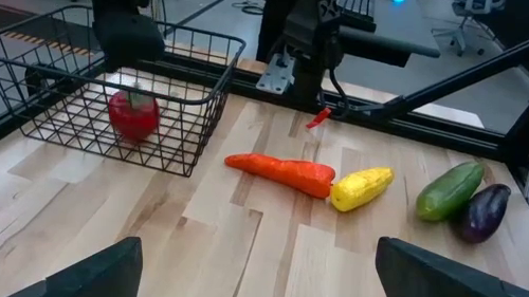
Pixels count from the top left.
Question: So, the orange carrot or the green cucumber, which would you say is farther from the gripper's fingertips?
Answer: The green cucumber

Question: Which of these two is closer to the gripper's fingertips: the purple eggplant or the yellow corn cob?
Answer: The yellow corn cob

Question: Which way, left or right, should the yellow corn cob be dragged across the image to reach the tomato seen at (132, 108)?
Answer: Left

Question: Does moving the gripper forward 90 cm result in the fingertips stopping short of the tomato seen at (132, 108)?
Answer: Nope

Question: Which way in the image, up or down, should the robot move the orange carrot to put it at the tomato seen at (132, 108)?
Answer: Up

